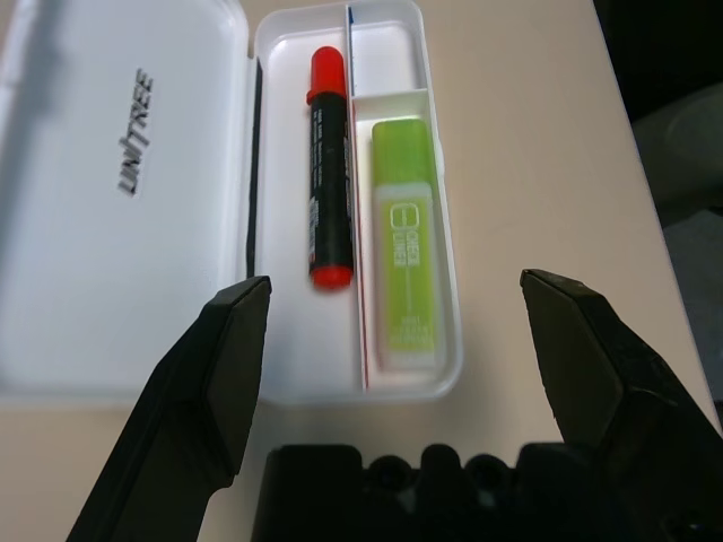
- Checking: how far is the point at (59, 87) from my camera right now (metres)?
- 0.139 m
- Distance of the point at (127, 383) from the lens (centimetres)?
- 13.6 cm
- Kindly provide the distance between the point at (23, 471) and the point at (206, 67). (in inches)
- 7.4 in
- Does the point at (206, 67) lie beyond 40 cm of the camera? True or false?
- false
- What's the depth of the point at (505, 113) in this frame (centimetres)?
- 21.6 cm
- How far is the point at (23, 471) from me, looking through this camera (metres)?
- 0.176 m
